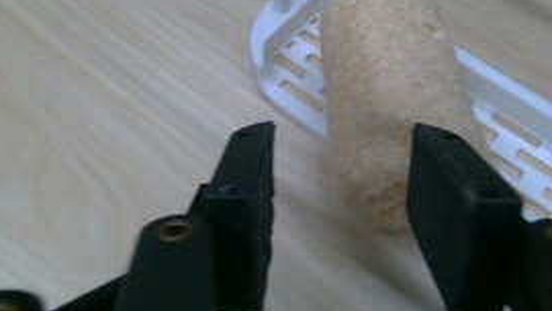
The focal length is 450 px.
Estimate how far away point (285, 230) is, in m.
0.165
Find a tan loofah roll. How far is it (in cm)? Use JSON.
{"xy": [389, 62], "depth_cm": 14.5}
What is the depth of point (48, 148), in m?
0.177
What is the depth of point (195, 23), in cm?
20.9
